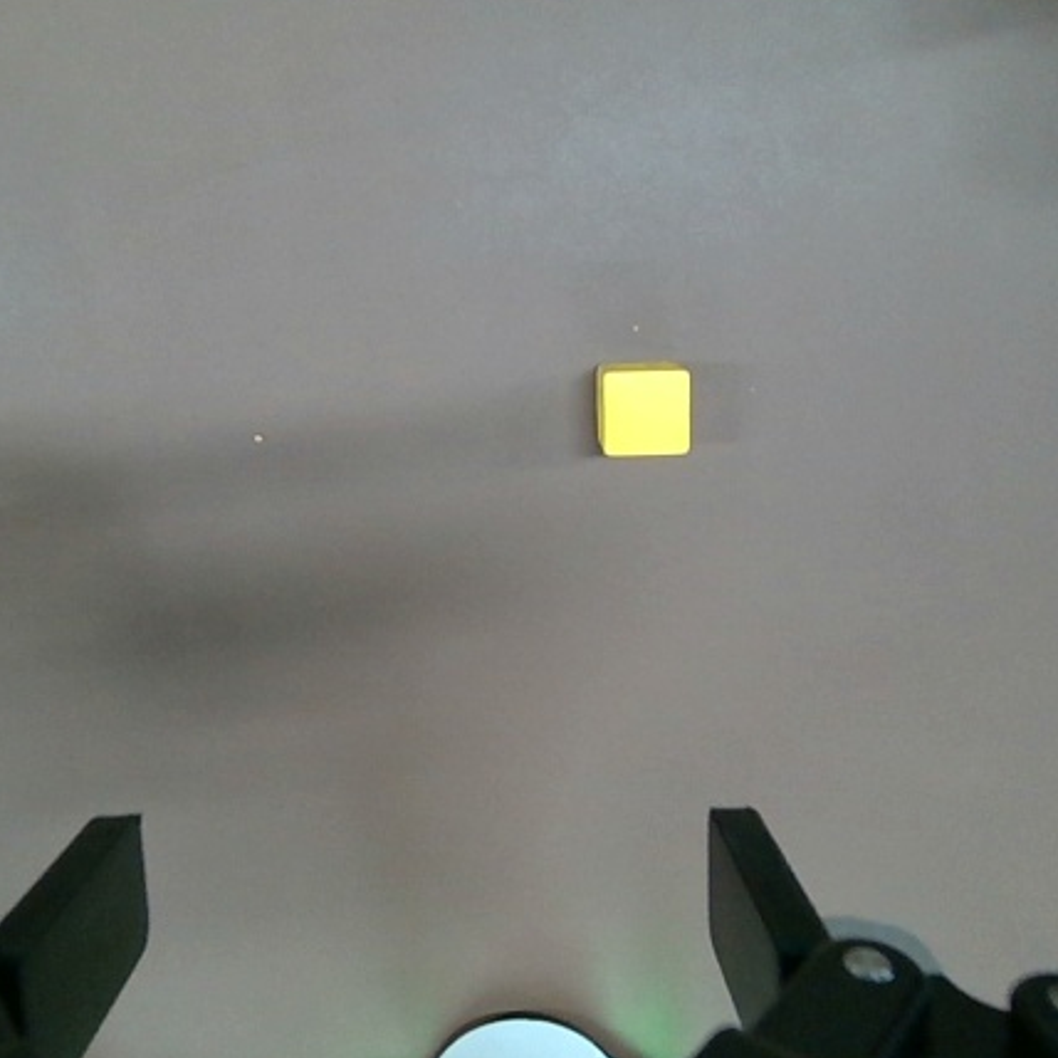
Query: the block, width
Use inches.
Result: 2.2 inches
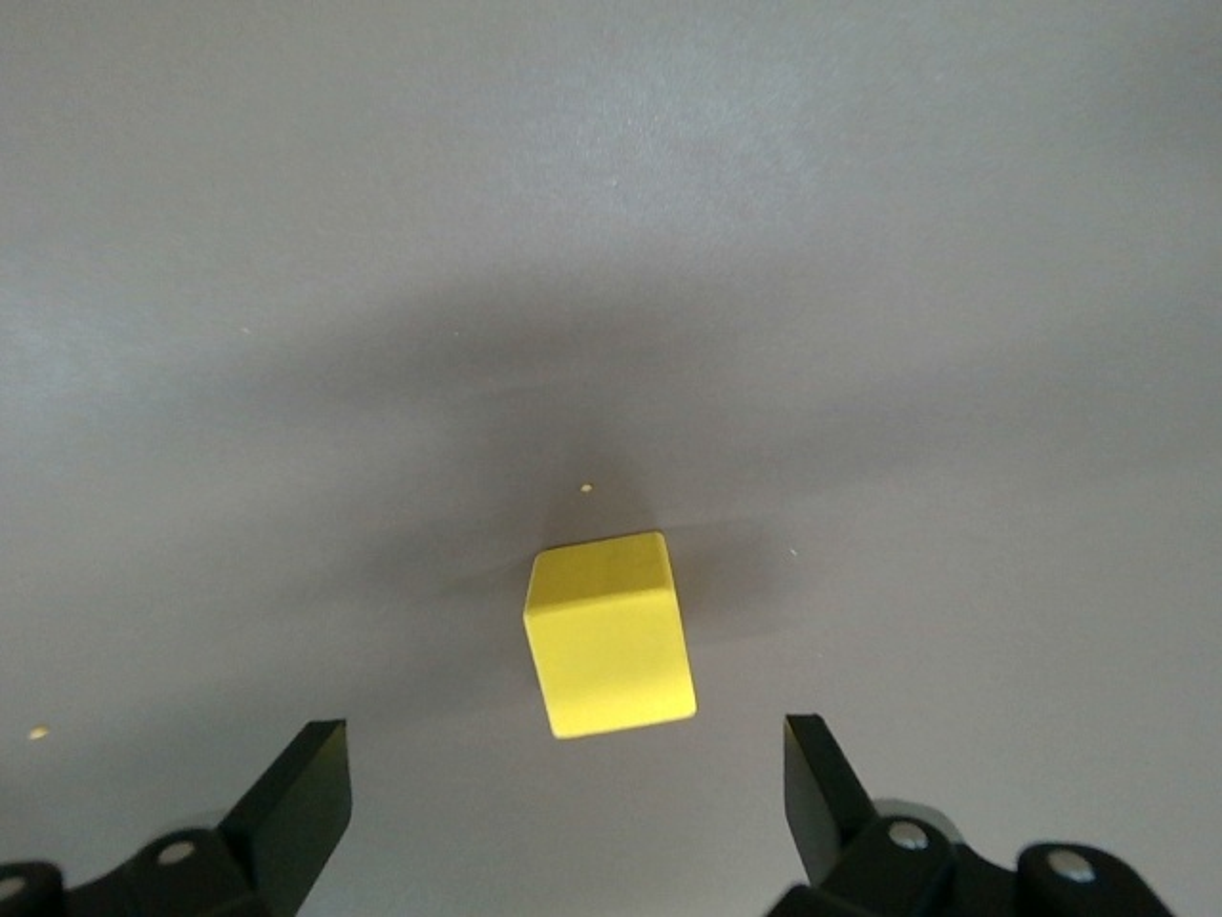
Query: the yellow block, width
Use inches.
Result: 1.9 inches
